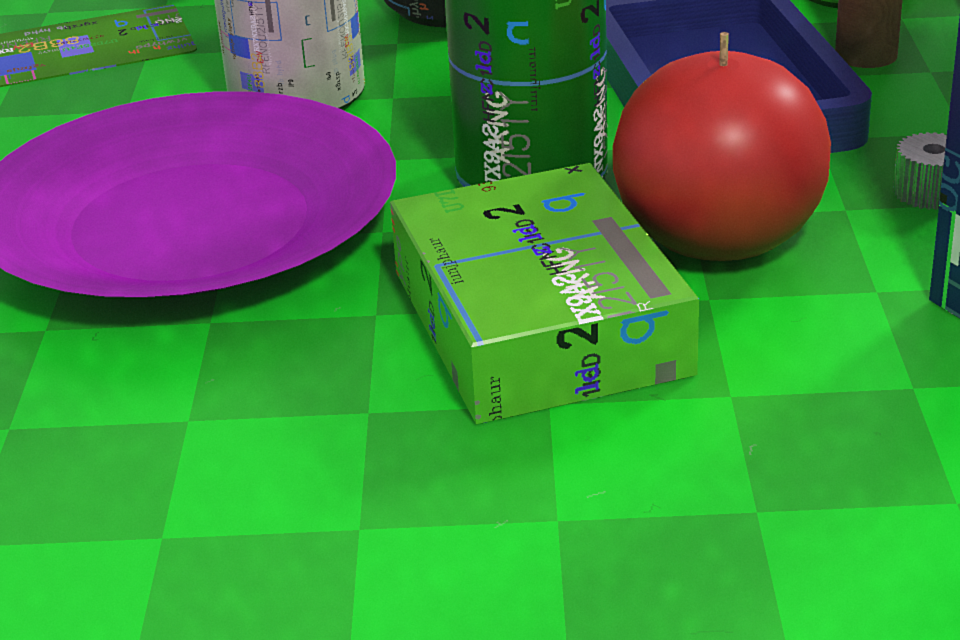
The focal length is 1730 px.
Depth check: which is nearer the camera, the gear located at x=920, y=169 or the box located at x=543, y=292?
box

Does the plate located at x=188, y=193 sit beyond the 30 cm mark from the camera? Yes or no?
yes

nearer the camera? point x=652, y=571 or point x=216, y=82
point x=652, y=571

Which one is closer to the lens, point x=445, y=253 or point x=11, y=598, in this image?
point x=11, y=598

